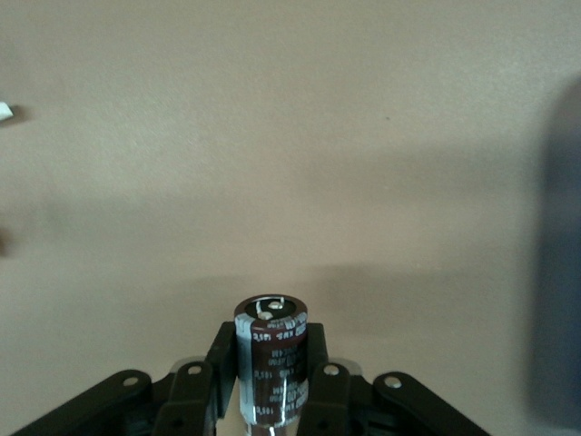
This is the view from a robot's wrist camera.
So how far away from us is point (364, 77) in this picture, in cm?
19.9 centimeters
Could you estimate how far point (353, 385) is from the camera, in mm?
117 millimeters
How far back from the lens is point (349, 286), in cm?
22.3 centimeters
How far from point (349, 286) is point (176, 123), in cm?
14.7 centimeters
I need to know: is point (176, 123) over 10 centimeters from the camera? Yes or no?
yes
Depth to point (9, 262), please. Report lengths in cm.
23.7 centimeters
